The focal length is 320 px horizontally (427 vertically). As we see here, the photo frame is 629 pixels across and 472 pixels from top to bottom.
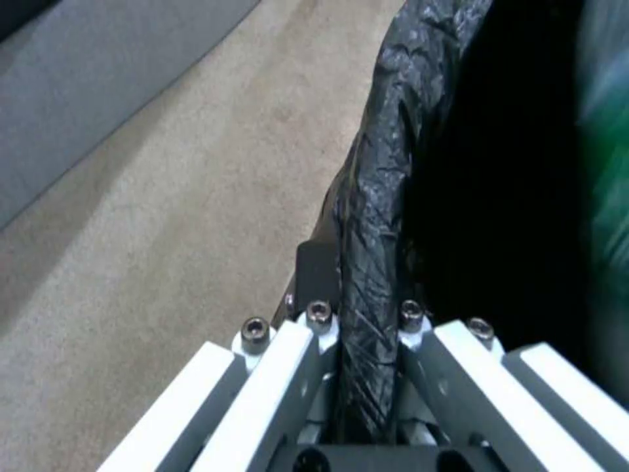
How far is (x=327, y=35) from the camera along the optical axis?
744 mm

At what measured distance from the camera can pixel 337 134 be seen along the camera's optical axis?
61.9 cm

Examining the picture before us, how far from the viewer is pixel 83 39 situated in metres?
0.451

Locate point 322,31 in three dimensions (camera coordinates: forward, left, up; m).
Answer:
(0.749, -0.019, 0.361)

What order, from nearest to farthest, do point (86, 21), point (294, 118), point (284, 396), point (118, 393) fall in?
point (284, 396) → point (118, 393) → point (86, 21) → point (294, 118)

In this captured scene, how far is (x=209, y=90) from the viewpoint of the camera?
24.92 inches

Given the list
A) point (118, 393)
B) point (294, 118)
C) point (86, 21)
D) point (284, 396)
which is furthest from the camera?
point (294, 118)

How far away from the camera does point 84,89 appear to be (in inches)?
18.87

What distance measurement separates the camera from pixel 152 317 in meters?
0.438

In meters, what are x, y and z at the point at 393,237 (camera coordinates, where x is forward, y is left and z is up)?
(0.095, -0.023, 0.000)

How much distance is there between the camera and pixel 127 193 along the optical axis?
1.693 feet

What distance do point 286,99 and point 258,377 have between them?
61.6cm

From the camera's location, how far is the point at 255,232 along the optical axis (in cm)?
51.3

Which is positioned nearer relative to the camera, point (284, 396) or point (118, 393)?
point (284, 396)

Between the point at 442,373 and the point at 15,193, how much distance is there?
0.597 metres

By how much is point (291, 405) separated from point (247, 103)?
0.611 m

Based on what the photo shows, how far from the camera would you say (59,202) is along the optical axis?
0.492 meters

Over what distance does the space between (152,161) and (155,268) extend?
0.161 metres

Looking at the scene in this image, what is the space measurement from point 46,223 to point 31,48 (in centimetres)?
18.7

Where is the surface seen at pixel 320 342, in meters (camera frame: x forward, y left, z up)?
(0.090, -0.002, -0.023)

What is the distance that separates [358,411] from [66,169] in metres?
0.601

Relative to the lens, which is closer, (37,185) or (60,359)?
(60,359)

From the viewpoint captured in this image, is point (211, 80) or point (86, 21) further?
point (211, 80)
